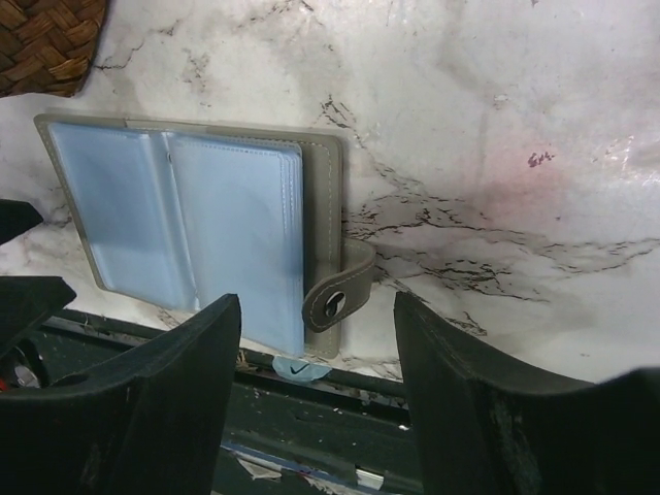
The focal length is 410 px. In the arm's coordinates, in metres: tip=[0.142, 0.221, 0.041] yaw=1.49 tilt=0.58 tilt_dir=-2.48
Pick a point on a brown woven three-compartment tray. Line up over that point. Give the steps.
Brown woven three-compartment tray: at (48, 36)
Where the gripper would land: (343, 271)
Gap right in the image ≈ -0.108 m
Gap up in the image ≈ 0.091 m
Image right, in the arm's axes = (cos(yaw), sin(yaw)) = (cos(1.49), sin(1.49)) = (0.081, 0.997)
Image up, in the arm's axes = (-sin(yaw), cos(yaw)) = (-0.997, 0.081)
Move = gap right · image right + gap up · image up = -0.108 · (0.081, 0.997) + 0.091 · (-0.997, 0.081) = (-0.099, -0.100) m
Goal = tip + move = (0.142, 0.221) + (-0.099, -0.100) = (0.043, 0.121) m
Distance to move = √((-0.099)² + (-0.100)²) = 0.141 m
Already lined up (within 0.02 m)? 0.141 ≥ 0.02, so no
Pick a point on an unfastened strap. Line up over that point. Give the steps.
Unfastened strap: at (340, 294)
Where the gripper would land: (343, 271)
Gap right in the image ≈ 0.010 m
Gap up in the image ≈ 0.008 m, ignoring height (the point only appears below the landing spot because of the viewpoint)
Image right, in the arm's axes = (cos(yaw), sin(yaw)) = (cos(1.49), sin(1.49)) = (0.081, 0.997)
Image up, in the arm's axes = (-sin(yaw), cos(yaw)) = (-0.997, 0.081)
Move = gap right · image right + gap up · image up = 0.010 · (0.081, 0.997) + 0.008 · (-0.997, 0.081) = (-0.007, 0.011) m
Goal = tip + move = (0.142, 0.221) + (-0.007, 0.011) = (0.135, 0.232) m
Distance to move = √((-0.007)² + 0.011²) = 0.013 m
Already lined up (within 0.02 m)? 0.013 < 0.02, so yes
